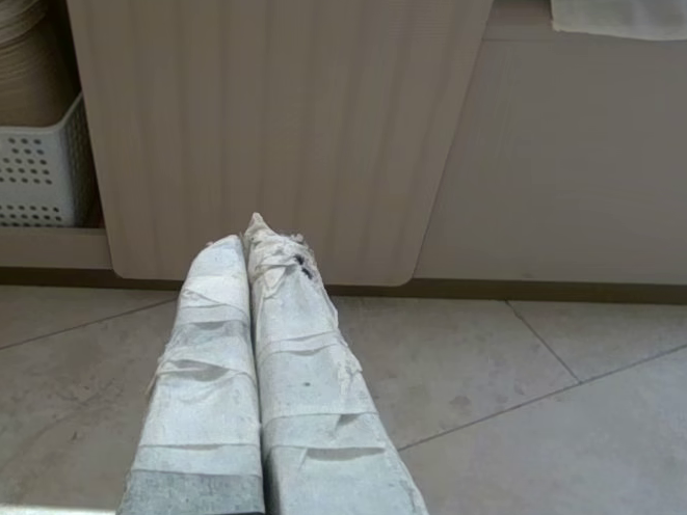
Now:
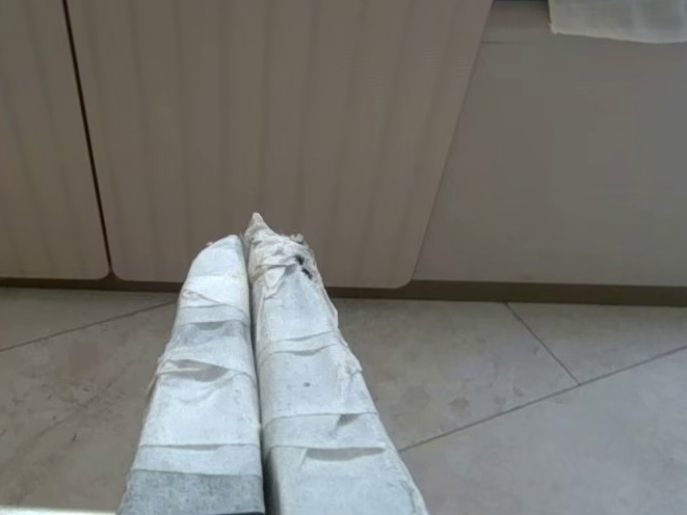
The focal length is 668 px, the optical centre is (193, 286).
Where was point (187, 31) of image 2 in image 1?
[187, 28]
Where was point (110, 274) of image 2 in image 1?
[110, 272]
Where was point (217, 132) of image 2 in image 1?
[218, 129]
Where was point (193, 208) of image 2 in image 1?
[193, 205]
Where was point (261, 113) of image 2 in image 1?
[261, 111]
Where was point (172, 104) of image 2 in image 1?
[172, 101]
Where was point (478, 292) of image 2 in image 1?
[479, 290]
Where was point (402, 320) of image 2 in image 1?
[403, 318]
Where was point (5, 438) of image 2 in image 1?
[5, 436]
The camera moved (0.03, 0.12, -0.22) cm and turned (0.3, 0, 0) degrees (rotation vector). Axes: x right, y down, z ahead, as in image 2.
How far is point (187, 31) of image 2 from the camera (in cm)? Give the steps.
Match in image 1: (187, 28)
Lens distortion: small
With the camera's turn undone = (187, 28) rotated by (-0.3, 0, 0) degrees = (187, 32)
Disparity in y = 32 − 31 = 1 px, too small to triangulate
Estimated depth ≈ 66.7 cm
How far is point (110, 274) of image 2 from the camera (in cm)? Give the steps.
Match in image 1: (110, 272)
Lens distortion: small
With the camera's turn undone = (110, 272) rotated by (-0.3, 0, 0) degrees = (110, 275)
Disparity in y = 275 − 274 = 1 px, too small to triangulate
Estimated depth ≈ 99.3 cm
